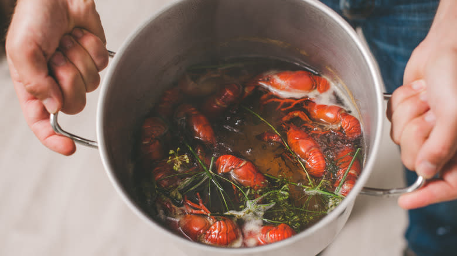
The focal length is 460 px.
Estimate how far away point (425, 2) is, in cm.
56.0
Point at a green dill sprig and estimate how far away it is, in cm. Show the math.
Location: (347, 172)
Endpoints: (336, 193), (359, 147)
Size in the image = √((359 − 336)² + (193 − 147)²) = 51 px
True size ≈ 5.1 cm
Depth = focal length × true size / size in the image = 460 × 5.1 / 51 = 46.0 cm
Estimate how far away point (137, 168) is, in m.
0.490
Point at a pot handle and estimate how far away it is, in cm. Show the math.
Location: (393, 190)
Endpoints: (391, 93), (393, 195)
Size in the image = √((393 − 391)² + (195 − 93)²) = 102 px
True size ≈ 8.5 cm
Depth = focal length × true size / size in the image = 460 × 8.5 / 102 = 38.3 cm
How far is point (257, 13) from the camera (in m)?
0.496
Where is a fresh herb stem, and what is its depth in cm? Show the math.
Location: (283, 142)
Endpoints: (244, 106), (313, 186)
Size in the image = √((313 − 244)² + (186 − 106)²) = 106 px
True size ≈ 11.2 cm
Depth = focal length × true size / size in the image = 460 × 11.2 / 106 = 48.6 cm
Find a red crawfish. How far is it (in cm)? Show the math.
Location: (203, 224)
Endpoints: (158, 204), (241, 241)
Size in the image = √((241 − 158)² + (241 − 204)²) = 91 px
True size ≈ 9.0 cm
Depth = focal length × true size / size in the image = 460 × 9.0 / 91 = 45.5 cm
